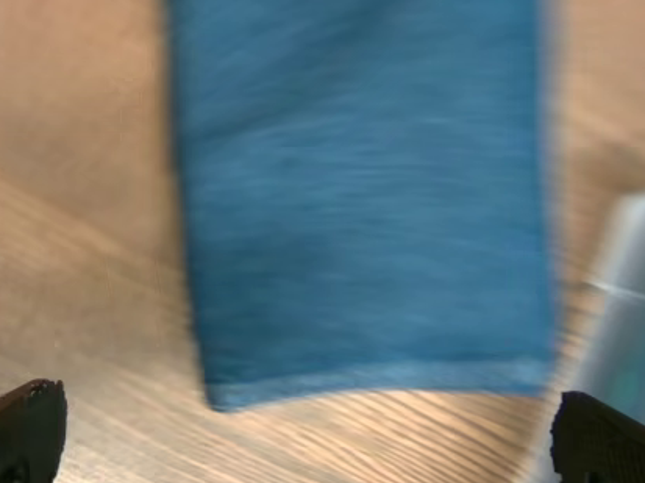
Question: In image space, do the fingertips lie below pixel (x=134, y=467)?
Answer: no

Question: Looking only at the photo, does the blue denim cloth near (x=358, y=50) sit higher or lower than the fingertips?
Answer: higher

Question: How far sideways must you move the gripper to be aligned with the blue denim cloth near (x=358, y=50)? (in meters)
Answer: right: 0.027 m

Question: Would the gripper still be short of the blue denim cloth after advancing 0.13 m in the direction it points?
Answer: yes

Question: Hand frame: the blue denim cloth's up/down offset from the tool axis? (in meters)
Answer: up: 0.040 m

